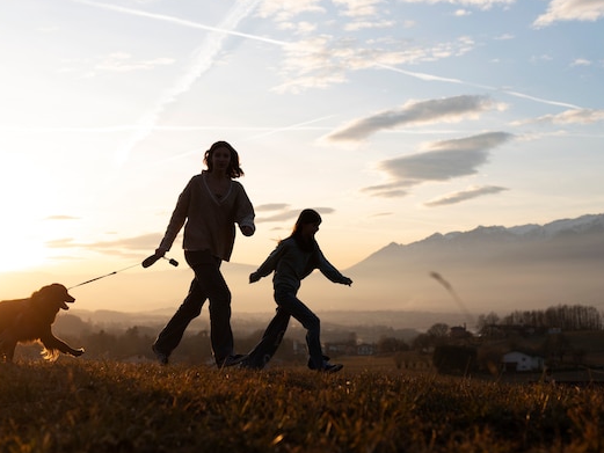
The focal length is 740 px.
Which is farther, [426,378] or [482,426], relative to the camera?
[426,378]

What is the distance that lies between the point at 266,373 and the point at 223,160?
332 cm

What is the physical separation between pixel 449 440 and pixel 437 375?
4.25m

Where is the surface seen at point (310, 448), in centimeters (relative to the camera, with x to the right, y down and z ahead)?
(5, 131, 433)

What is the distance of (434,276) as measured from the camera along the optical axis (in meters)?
4.70

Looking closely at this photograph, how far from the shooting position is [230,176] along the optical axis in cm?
1053

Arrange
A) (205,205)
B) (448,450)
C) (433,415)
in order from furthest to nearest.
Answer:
(205,205) > (433,415) > (448,450)

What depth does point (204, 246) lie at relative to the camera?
10073 mm

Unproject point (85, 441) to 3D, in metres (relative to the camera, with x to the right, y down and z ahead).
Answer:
(-1.29, 1.29, 4.39)

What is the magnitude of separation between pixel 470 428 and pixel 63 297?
22.5 ft

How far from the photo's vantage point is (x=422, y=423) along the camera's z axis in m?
5.07

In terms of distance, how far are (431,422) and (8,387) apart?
11.2 feet

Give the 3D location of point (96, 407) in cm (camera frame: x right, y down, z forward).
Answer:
(-142, 125, 511)

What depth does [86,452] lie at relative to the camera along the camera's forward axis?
418 centimetres

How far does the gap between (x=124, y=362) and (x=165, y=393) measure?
4.30 m

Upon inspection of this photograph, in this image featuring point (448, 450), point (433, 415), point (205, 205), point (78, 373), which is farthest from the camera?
point (205, 205)

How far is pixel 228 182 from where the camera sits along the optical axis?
10395 mm

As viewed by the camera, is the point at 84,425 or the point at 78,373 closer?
the point at 84,425

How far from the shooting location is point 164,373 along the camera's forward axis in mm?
7871

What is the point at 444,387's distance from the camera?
6.84m

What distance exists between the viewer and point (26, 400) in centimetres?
582

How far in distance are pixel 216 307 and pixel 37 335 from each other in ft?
7.97

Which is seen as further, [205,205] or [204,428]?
[205,205]
